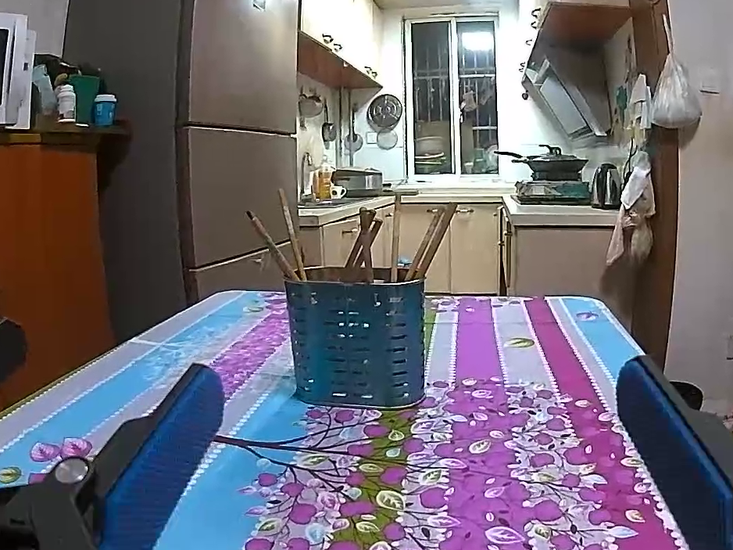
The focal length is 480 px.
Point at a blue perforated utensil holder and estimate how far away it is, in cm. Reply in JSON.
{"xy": [355, 332], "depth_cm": 48.2}
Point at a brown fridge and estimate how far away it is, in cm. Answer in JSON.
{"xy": [185, 22], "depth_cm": 100.6}
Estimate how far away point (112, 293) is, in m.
1.153
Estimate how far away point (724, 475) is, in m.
0.065
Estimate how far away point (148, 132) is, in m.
1.069
